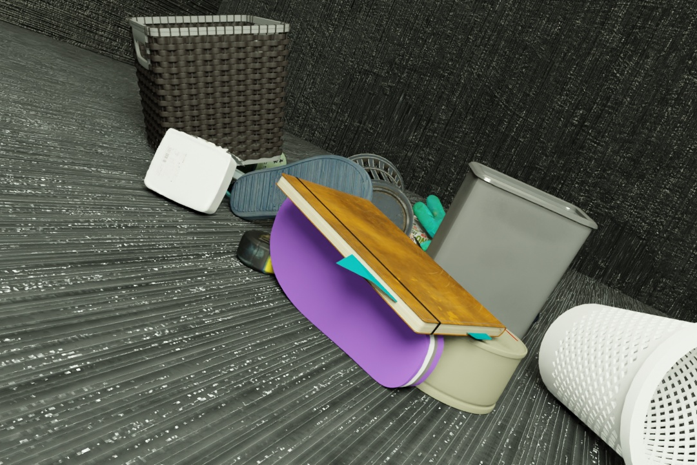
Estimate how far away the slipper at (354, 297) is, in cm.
65.2
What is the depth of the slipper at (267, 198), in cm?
90.8
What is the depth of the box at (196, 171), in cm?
90.4
